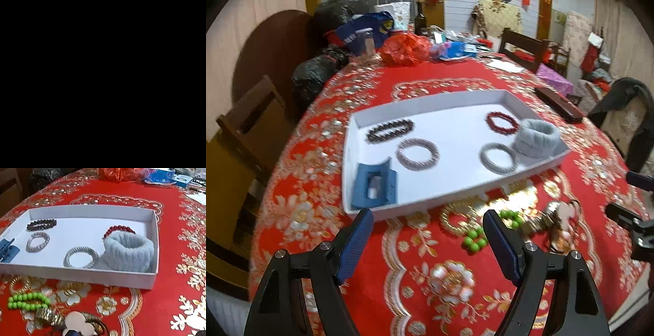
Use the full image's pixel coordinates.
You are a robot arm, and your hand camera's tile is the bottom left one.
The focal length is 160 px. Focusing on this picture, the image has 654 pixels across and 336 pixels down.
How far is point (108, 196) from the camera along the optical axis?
531 mm

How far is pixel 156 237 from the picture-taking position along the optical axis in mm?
268

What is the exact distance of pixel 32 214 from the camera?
426mm

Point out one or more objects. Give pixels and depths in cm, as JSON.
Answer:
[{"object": "grey scrunchie", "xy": [129, 254], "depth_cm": 21.3}, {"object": "white tray", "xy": [70, 274], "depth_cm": 23.1}]

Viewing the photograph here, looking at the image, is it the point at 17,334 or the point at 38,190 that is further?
the point at 38,190

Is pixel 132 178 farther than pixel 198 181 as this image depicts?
No

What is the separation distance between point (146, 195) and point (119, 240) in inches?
14.13

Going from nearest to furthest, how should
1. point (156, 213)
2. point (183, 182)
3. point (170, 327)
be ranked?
point (170, 327), point (156, 213), point (183, 182)

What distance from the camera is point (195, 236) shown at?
0.330m

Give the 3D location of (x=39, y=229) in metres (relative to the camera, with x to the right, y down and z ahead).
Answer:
(-0.155, -0.061, 0.377)

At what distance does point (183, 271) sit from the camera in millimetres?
246

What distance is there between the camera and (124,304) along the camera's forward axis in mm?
207

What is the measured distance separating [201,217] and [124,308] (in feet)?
1.280

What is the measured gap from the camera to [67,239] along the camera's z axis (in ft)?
1.087

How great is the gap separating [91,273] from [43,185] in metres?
0.879

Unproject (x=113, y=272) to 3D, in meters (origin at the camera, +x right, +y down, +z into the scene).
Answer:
(0.014, 0.026, 0.209)

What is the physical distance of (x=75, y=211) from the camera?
0.401 meters

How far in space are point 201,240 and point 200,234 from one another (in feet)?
0.098
